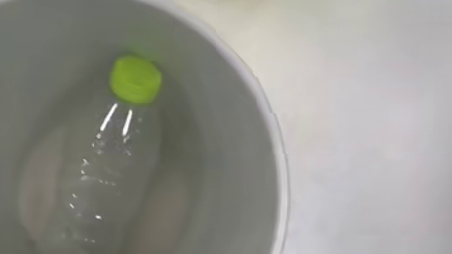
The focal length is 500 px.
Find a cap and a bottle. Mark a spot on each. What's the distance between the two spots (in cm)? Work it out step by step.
Cap: pixel (130, 79), depth ≈ 30.7 cm
Bottle: pixel (109, 160), depth ≈ 45.8 cm
Difference across the image ≈ 5.7 cm
Depth difference = 45.8 − 30.7 = 15.1 cm
Straight-line distance = √(difference across the image² + depth difference²) = √(5.7² + 15.1²) = 16.1 cm
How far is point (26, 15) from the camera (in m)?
0.26
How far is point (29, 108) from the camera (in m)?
0.38
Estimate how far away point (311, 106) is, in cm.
48.0
